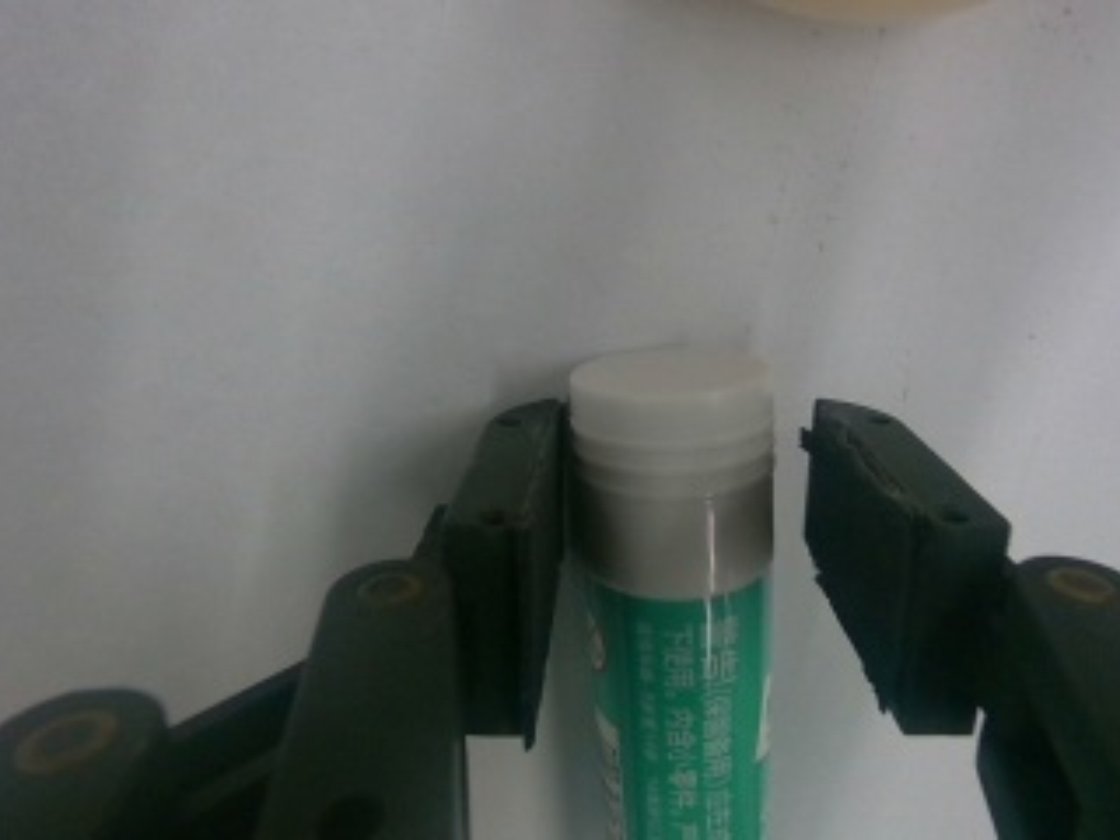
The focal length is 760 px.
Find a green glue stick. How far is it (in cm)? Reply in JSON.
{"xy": [666, 407], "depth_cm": 7.4}
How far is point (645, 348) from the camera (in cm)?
10.7
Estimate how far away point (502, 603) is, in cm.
6.7
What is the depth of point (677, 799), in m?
0.085
